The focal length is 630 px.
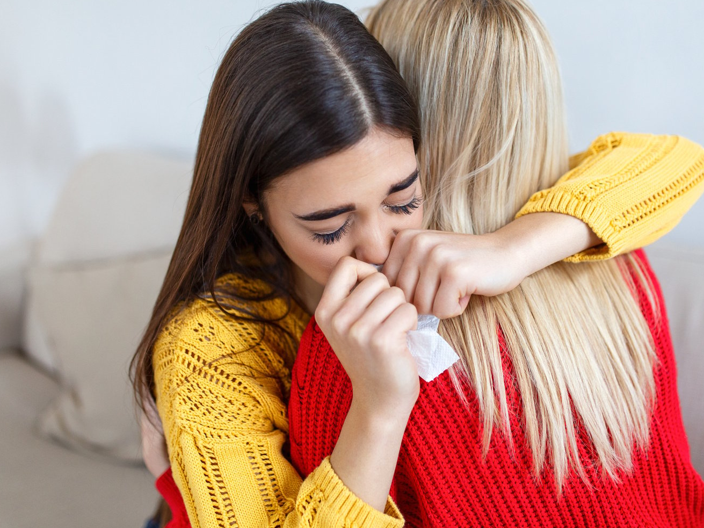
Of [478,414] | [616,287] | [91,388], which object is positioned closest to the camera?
[478,414]

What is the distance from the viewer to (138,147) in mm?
2333

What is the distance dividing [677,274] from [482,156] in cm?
60

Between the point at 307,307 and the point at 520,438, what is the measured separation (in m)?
0.45

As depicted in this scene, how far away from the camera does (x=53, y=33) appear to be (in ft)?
8.19

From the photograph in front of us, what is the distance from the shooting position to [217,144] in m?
0.84

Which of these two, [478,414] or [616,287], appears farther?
[616,287]

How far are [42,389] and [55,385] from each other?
0.04m

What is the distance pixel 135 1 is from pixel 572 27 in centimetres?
150

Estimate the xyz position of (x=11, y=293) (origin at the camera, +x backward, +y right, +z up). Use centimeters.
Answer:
(-232, -122, -10)

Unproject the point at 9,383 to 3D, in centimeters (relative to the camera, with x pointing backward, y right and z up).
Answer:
(-211, -111, -39)

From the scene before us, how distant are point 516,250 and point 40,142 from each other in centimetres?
257

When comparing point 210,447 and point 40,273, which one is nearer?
point 210,447

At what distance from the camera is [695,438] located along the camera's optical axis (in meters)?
1.15

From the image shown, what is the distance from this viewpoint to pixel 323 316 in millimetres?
719

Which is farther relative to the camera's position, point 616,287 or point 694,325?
point 694,325

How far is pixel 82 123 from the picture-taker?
2544 mm

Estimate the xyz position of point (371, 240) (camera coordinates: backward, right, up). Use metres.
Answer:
(-0.81, 0.03, 0.03)

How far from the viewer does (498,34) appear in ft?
2.73

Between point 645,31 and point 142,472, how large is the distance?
1598 mm

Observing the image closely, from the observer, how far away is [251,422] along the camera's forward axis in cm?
83

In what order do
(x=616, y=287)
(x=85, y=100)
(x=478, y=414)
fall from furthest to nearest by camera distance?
(x=85, y=100) > (x=616, y=287) > (x=478, y=414)

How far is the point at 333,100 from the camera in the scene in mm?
754
